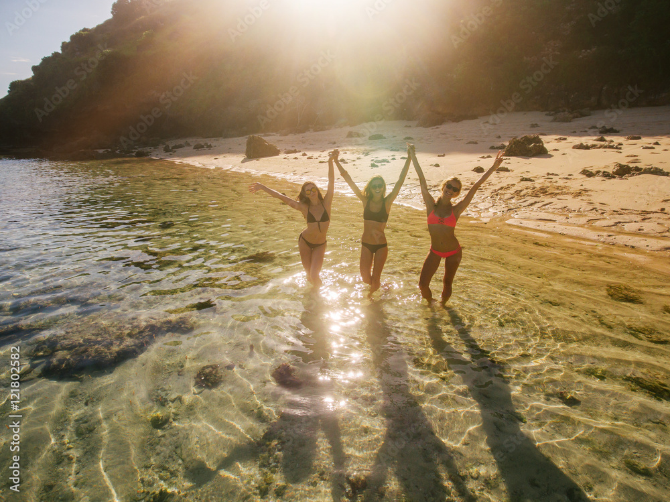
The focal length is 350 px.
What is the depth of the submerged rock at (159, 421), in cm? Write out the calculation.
Edges: (149, 419), (169, 419)
Actual size ~ 19.3 cm
Apparent size = 169 - 149 = 20 px
Depth = focal length * actual size / apparent size = 350 * 19.3 / 20 = 337.8 cm
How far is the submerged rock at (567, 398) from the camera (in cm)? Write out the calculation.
Edges: (558, 391), (578, 405)
Actual size ~ 23.7 cm
Apparent size = sqrt((578 - 558)**2 + (405 - 391)**2) = 24 px
Depth = focal length * actual size / apparent size = 350 * 23.7 / 24 = 345.6 cm
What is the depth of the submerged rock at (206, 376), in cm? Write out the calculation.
Edges: (194, 377), (222, 377)
Actual size ~ 31.1 cm
Apparent size = 222 - 194 = 28 px
Depth = focal length * actual size / apparent size = 350 * 31.1 / 28 = 388.8 cm
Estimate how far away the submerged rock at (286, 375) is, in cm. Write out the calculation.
Edges: (281, 364), (299, 387)
Actual size ~ 33.4 cm
Apparent size = sqrt((299 - 281)**2 + (387 - 364)**2) = 29 px
Depth = focal length * actual size / apparent size = 350 * 33.4 / 29 = 403.1 cm
